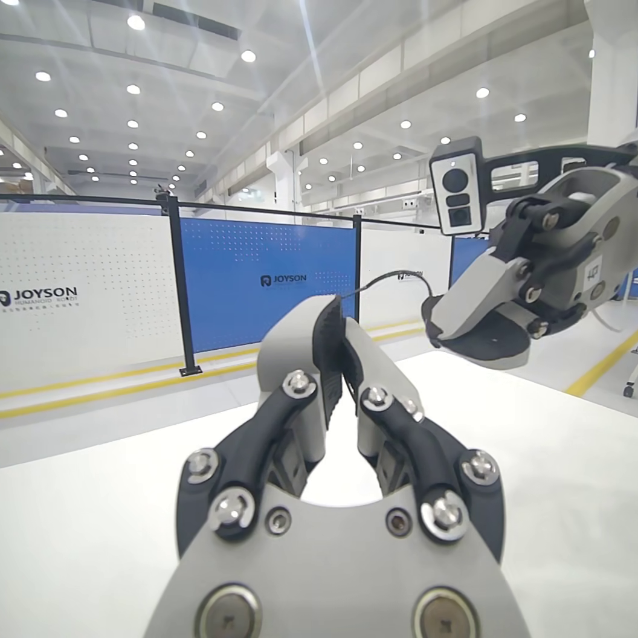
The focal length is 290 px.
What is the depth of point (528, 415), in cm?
47.4
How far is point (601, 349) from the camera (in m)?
2.416
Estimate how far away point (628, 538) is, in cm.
25.1
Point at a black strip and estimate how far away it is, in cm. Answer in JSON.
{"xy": [171, 206], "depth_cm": 165.0}
